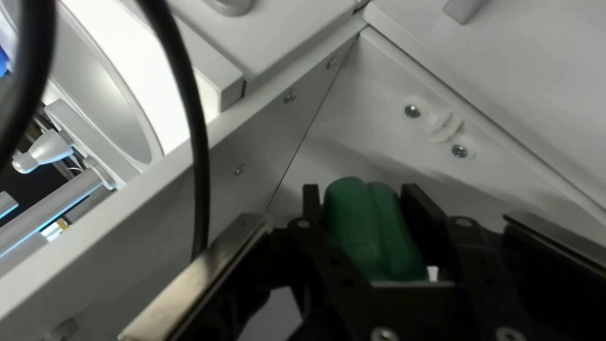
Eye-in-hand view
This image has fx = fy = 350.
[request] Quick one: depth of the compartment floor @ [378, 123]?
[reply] It's roughly 0.210 meters from the lens.
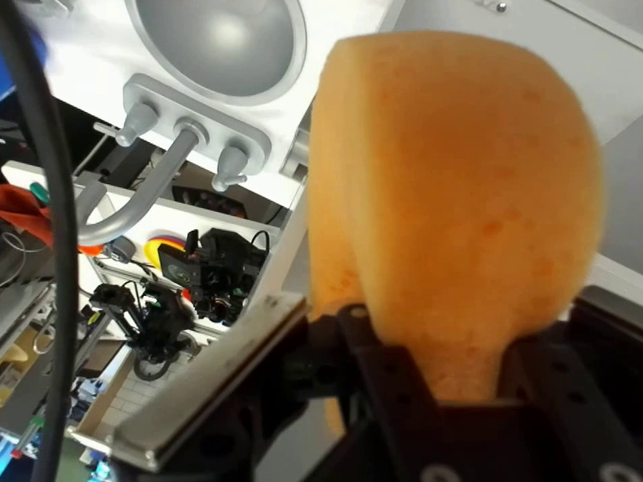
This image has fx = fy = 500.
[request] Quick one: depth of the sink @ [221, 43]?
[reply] It's roughly 0.436 meters from the lens.
